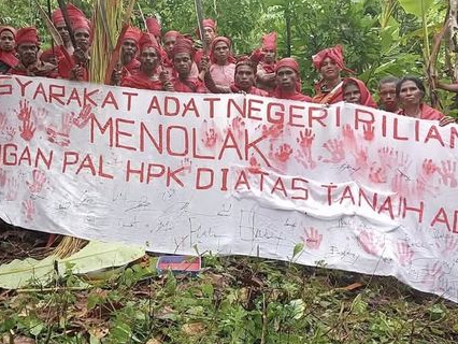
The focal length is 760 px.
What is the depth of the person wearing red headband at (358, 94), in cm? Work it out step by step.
Endpoints: (341, 94), (371, 94)
True size ≈ 22.1 cm
Size in the image = 371 - 341 = 30 px
Distance = focal length · true size / size in the image = 760 · 22.1 / 30 = 559.9 cm
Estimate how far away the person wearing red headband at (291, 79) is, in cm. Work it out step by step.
Endpoints: (291, 57), (291, 100)
True size ≈ 30.6 cm
Size in the image = 100 - 57 = 43 px
Distance = focal length · true size / size in the image = 760 · 30.6 / 43 = 540.8 cm
